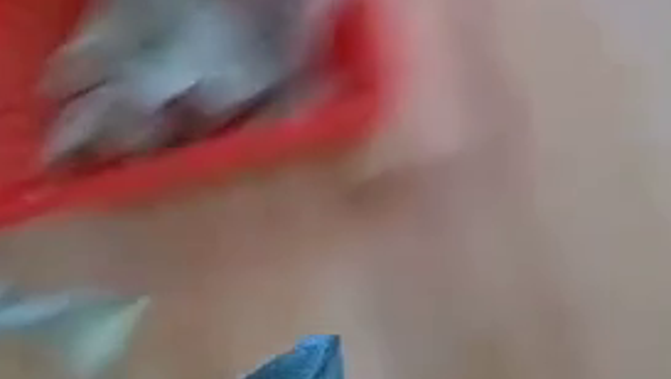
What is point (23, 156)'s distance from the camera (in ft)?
0.77

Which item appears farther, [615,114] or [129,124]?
[129,124]

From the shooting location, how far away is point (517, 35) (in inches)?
8.47

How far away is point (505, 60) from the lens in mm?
215

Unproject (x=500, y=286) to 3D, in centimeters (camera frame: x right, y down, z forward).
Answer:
(4.3, 2.5, 20.4)

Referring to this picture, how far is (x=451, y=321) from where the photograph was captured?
206mm

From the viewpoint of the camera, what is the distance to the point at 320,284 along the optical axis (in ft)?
0.72

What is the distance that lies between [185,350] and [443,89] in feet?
0.33

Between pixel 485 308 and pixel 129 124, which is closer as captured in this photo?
pixel 485 308

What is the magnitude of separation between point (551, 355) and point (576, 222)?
35mm

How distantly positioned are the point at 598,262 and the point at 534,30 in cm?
6.5

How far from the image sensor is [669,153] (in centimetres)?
19.6

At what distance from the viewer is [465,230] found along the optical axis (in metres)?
0.21

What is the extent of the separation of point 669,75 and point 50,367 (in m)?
0.19

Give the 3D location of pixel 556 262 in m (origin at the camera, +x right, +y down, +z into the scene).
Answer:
(0.057, 0.019, 0.200)

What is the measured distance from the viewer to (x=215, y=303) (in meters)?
0.23

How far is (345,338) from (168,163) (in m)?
0.06

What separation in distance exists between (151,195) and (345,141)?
0.193ft

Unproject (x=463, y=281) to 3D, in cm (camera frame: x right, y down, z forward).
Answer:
(3.4, 2.4, 20.7)

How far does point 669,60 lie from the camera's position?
0.659ft

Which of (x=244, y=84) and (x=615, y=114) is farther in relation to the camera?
(x=244, y=84)
